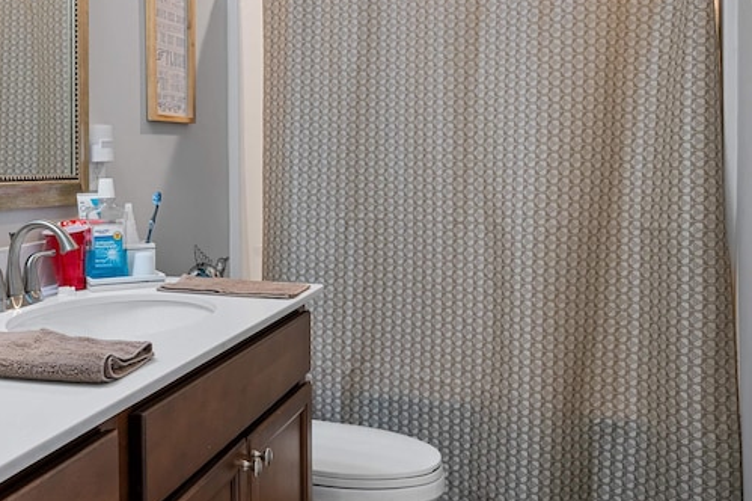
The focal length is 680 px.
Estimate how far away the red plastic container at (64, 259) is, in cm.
150.6
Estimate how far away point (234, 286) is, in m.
1.47
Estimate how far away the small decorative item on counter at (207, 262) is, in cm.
218.4
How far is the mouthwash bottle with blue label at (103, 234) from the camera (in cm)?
154.4
